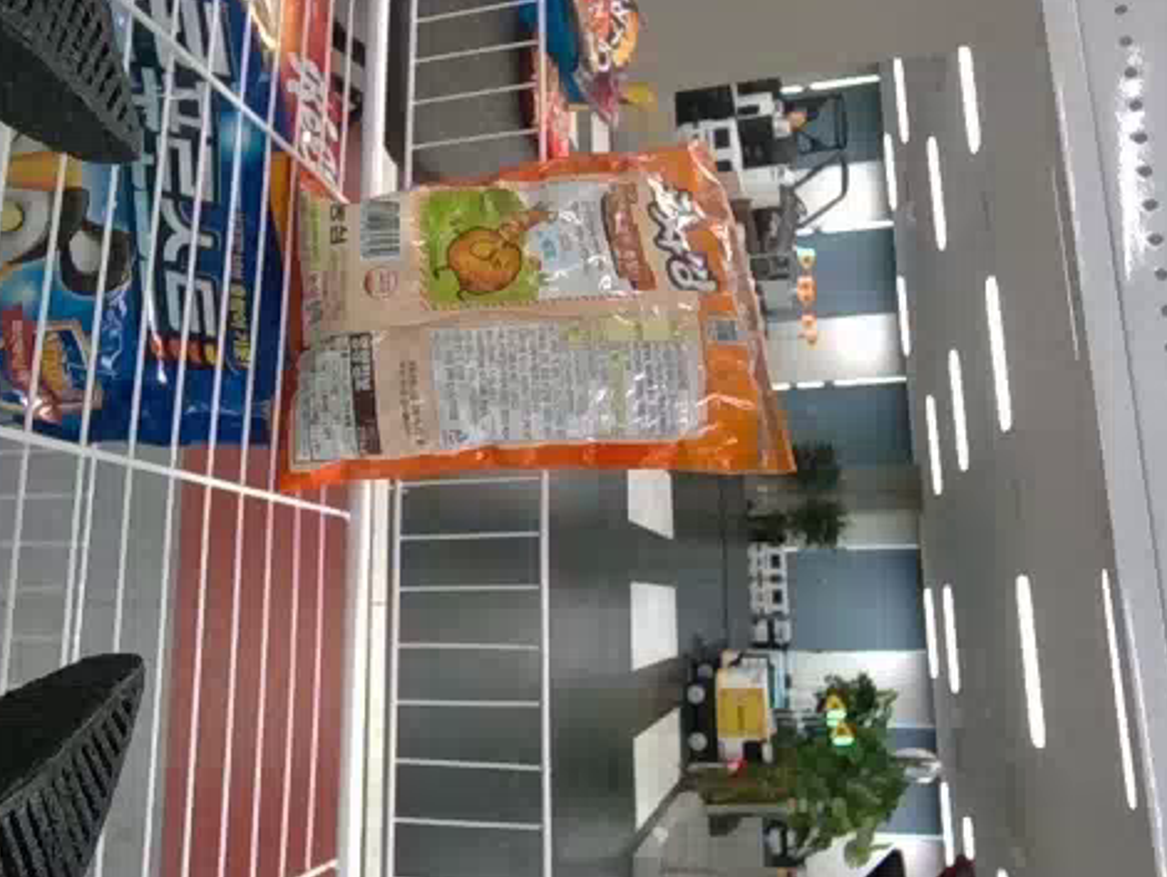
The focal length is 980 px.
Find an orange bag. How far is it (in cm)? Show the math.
Position in the image: (549, 311)
Edge pixels: (304, 324), (759, 308)
Apparent size = sqrt((759 - 304)^2 + (324 - 308)^2) = 455 px
True size: about 20.4 cm
Distance = focal length * true size / apparent size = 980 * 20.4 / 455 = 43.9 cm
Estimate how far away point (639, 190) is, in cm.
45.7
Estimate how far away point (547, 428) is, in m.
0.420
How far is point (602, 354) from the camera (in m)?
0.421
